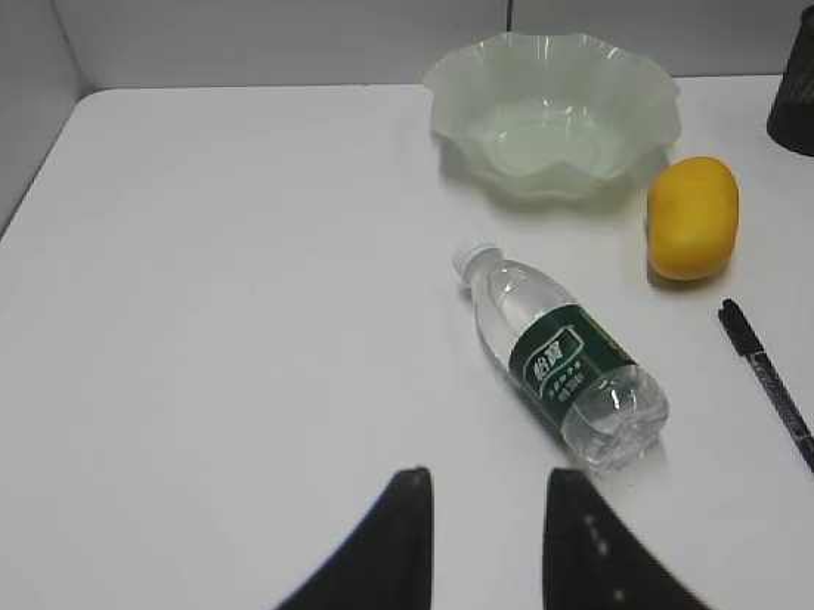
**Question:** A point one quarter of the way from the bottle @ 607,409 toward the pen @ 742,336 lies on which side of the bottle @ 607,409, right or left?
**Answer:** Right.

**Question:** For a person standing opposite the camera and facing it, which side of the bottle @ 607,409 is the pen @ 742,336 on from their point of view, left or right?
**Answer:** Left.

